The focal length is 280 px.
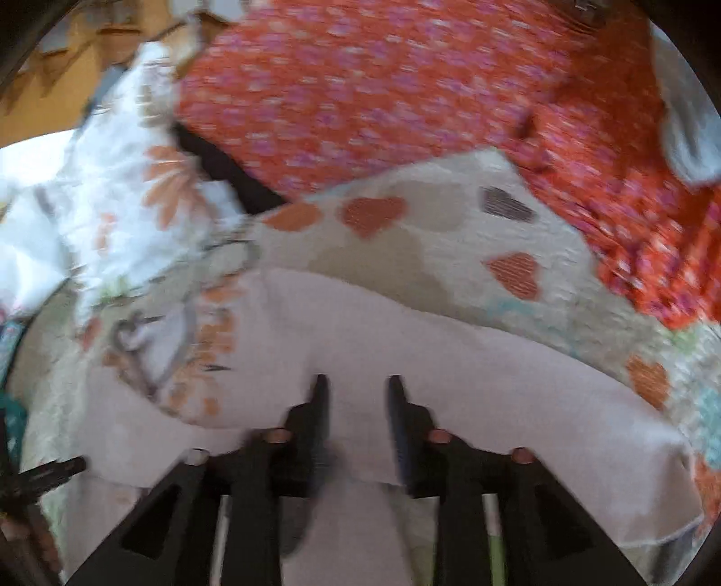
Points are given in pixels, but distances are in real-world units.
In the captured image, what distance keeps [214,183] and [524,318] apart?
0.483 m

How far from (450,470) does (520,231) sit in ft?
0.996

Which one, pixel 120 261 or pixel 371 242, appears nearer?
pixel 371 242

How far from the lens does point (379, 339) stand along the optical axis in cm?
21.5

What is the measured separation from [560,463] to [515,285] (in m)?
0.169

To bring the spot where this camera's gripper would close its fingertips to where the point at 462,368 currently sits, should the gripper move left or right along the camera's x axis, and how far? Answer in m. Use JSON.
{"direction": "right", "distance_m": 0.077}

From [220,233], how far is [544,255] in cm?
45.9

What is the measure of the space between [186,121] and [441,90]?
0.448 m

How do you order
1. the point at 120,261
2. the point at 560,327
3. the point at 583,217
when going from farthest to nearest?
the point at 120,261, the point at 583,217, the point at 560,327

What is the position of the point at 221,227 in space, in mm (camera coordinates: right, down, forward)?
(-221, -135, 405)

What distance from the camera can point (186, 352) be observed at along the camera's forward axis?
252 millimetres

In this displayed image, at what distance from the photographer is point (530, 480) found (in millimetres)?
56

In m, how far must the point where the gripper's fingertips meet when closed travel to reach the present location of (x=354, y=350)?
0.083

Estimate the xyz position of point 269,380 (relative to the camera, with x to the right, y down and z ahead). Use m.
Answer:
(-0.070, 0.057, 0.210)

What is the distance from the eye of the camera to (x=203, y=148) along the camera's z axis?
374 mm

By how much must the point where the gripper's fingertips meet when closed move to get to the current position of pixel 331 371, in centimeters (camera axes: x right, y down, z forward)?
(-2.0, 1.0, 7.5)

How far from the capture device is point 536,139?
30.5 cm

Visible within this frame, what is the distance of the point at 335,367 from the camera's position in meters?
0.206

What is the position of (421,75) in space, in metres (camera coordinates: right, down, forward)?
(0.109, -0.391, 0.329)

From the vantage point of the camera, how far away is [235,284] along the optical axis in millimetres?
291

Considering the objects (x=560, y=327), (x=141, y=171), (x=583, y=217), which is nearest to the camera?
(x=560, y=327)

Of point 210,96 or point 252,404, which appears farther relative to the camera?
point 210,96

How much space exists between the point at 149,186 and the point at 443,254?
455 millimetres

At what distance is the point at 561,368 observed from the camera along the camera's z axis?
0.561 ft

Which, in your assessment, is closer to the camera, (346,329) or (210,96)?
(346,329)

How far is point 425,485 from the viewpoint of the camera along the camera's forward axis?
0.069 metres

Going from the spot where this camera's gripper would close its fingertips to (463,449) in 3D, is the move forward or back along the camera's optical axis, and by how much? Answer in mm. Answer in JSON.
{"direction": "back", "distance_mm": 57}
